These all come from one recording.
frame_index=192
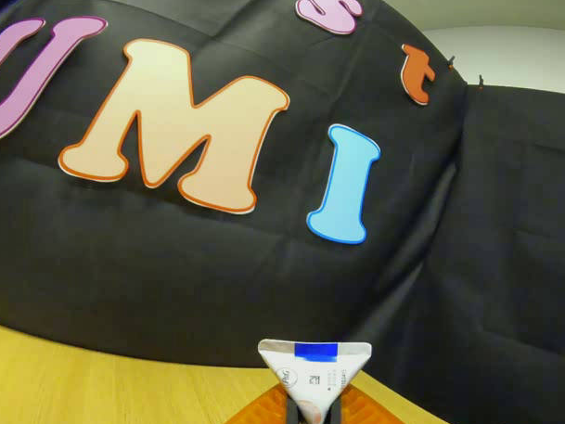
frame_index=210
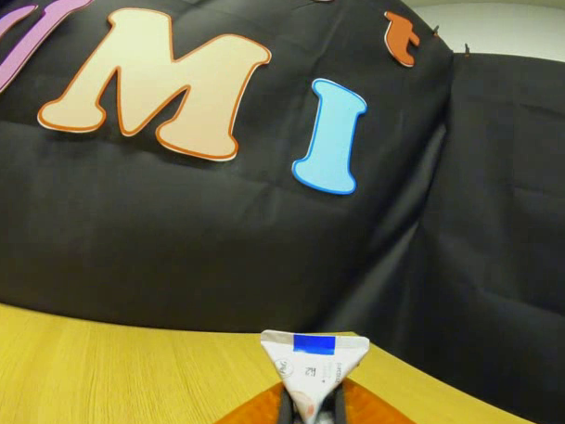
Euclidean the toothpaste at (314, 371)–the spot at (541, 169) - 80.5 centimeters
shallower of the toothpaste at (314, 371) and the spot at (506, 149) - the toothpaste at (314, 371)
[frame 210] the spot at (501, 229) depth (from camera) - 59.6 centimeters
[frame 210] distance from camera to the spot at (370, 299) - 67.0 centimeters
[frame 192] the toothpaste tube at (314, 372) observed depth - 11.1 centimeters
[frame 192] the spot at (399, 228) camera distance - 70.4 centimeters
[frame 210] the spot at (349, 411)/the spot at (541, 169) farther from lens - the spot at (541, 169)
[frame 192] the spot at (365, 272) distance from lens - 65.8 centimeters
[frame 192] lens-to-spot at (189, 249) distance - 47.6 centimeters
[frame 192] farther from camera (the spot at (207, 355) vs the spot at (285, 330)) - the spot at (285, 330)
